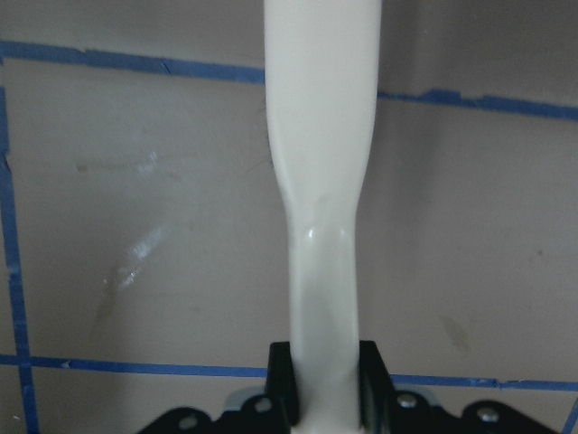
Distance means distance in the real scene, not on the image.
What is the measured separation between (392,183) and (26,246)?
26.6 cm

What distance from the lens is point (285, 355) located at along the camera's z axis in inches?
5.71

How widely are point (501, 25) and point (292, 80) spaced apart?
20.1 centimetres

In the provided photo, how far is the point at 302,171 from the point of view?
5.73 inches

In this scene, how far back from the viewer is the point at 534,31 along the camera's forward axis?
272 millimetres

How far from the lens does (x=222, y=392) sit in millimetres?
353

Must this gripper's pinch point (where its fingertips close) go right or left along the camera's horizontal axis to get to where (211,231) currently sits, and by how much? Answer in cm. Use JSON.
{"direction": "left", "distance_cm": 6.9}

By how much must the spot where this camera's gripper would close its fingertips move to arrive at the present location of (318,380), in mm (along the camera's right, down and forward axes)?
(-2, -2, -18)

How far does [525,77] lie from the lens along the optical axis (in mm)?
281

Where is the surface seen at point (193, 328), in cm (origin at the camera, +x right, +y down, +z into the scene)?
(-7.6, 8.8, 33.1)

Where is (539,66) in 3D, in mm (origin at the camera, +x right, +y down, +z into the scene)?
(166, -101, 280)

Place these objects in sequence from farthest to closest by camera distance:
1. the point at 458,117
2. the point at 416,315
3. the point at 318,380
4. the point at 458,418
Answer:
the point at 416,315
the point at 458,117
the point at 318,380
the point at 458,418

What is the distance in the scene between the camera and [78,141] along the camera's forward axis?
278 mm

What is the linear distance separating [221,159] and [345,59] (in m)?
0.161

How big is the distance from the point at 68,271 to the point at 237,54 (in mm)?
198

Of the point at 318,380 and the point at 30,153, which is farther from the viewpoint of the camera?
the point at 30,153

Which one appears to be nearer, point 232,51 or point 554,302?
point 232,51

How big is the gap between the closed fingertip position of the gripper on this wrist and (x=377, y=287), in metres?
0.177

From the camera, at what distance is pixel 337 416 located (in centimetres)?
14.2

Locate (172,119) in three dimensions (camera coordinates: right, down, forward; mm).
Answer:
(-78, -64, 277)

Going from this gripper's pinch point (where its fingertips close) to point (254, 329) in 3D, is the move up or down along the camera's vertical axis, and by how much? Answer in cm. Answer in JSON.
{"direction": "down", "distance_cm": 3.2}

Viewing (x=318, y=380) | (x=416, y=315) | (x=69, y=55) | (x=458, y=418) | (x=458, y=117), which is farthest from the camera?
(x=416, y=315)

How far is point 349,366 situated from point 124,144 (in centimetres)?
21.5

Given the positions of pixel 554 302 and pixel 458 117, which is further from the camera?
pixel 554 302

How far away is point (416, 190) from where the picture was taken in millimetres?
303

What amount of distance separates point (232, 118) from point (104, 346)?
0.206 m

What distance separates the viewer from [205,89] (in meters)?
0.272
